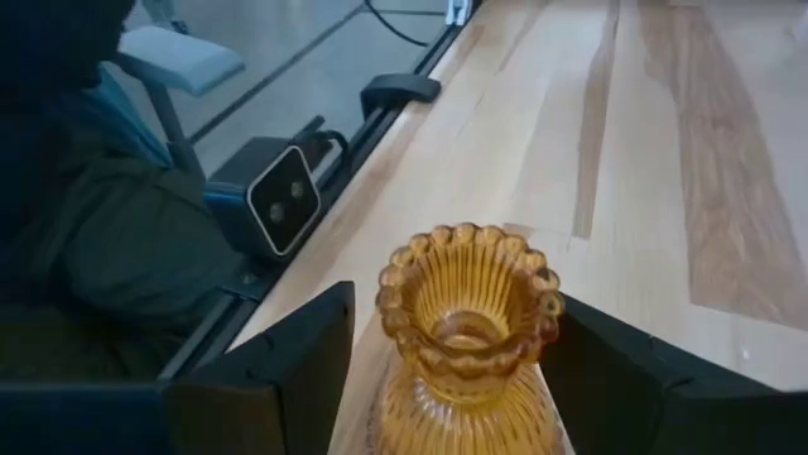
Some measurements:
end effector lateral offset to the cup at x=398, y=285: 12 millimeters to the left
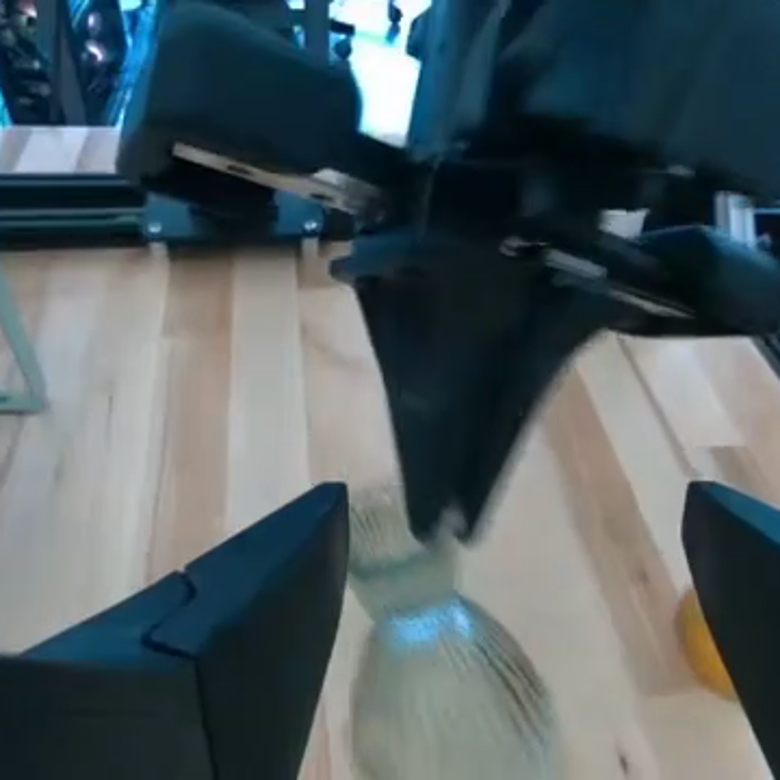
end effector lateral offset to the holder at x=436, y=653: 21 millimeters to the left
